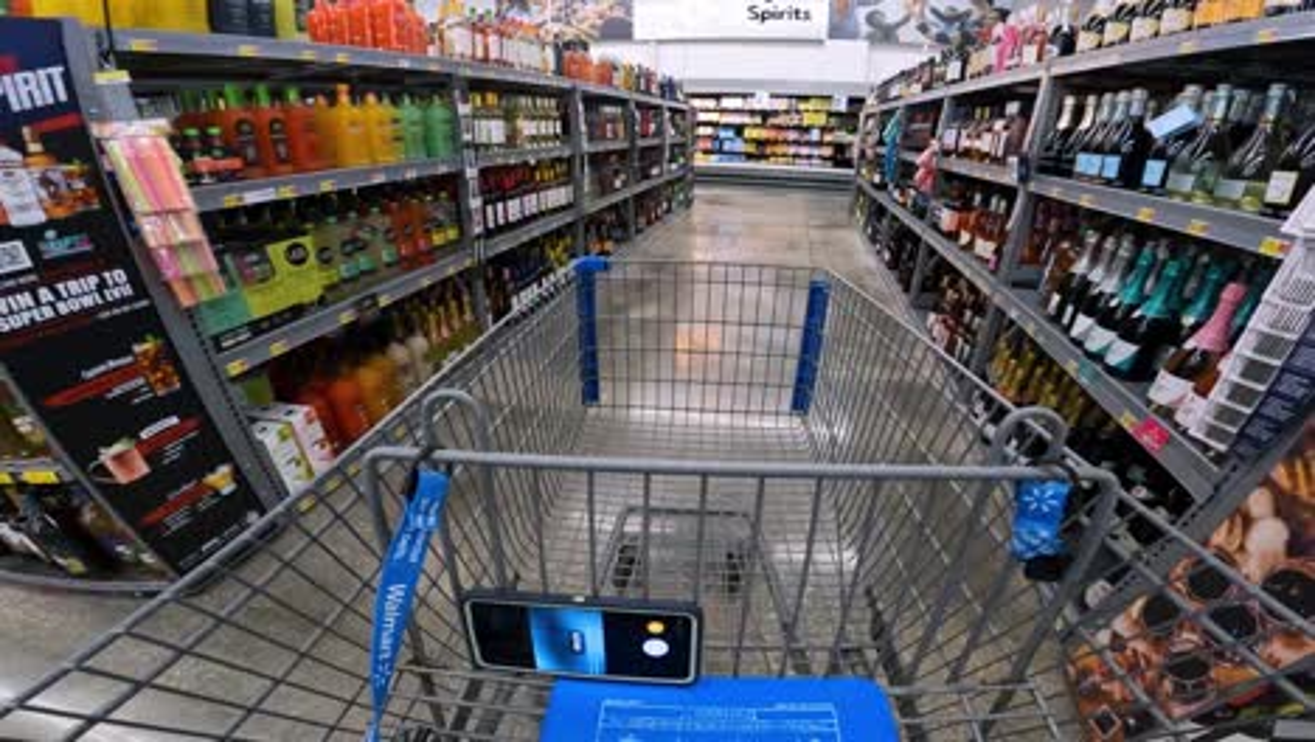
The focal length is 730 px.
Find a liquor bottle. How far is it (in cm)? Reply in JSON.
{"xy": [1195, 355], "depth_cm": 164.8}
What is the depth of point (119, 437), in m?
1.602
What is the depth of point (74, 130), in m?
1.434
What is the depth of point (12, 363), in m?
1.410
